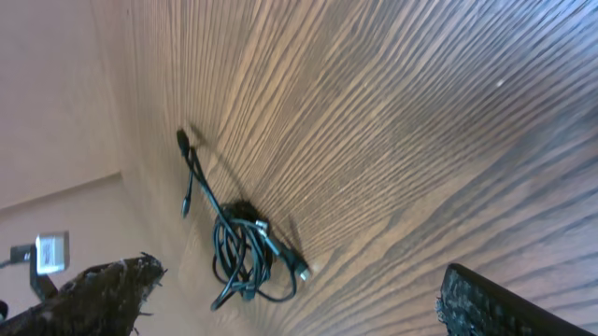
Determine the distance from point x=342, y=69 to point x=124, y=315. [meters]

0.150

Determine the distance from point x=121, y=77 to point x=542, y=315. [meters]

0.626

Determine the distance from point x=541, y=206 to point x=581, y=22. [meters]

0.068

Would you say point x=581, y=22 lies more than 0.2 meters from where the camera is?

No

camera to point x=542, y=315 distance pls
[meters]

0.063

